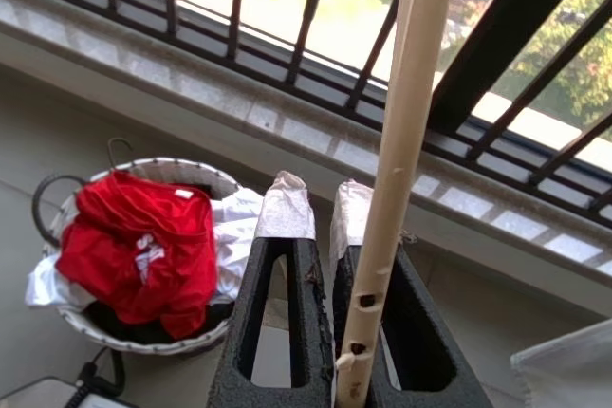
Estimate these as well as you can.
### Give your best guess for how wide the red garment at (138, 243) is. (in mm) Roughly is fine.
263

### How far off is the red garment at (138, 243) from the round white-rimmed laundry basket at (167, 170)? (in mm) Roughly is fine.
187

